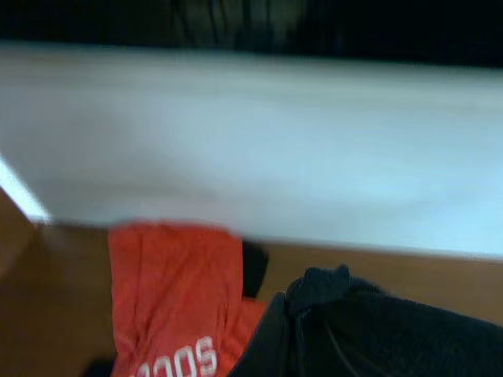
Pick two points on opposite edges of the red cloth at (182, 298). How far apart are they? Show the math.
True span ≈ 23.9 cm
Opposite edges: (113, 301), (242, 297)
Apparent span = √((242 − 113)² + (301 − 297)²) = 129 px
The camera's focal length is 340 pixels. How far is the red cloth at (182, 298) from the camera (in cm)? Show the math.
Distance from the camera = focal length × true span ÷ apparent span = 340 × 23.9 ÷ 129 = 63.0 cm
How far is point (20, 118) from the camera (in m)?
0.56
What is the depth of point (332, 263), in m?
0.71
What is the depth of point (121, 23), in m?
0.49
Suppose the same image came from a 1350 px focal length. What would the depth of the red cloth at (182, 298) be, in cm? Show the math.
Distance from the camera = focal length × true span ÷ apparent span = 1350 × 23.9 ÷ 129 = 250.1 cm
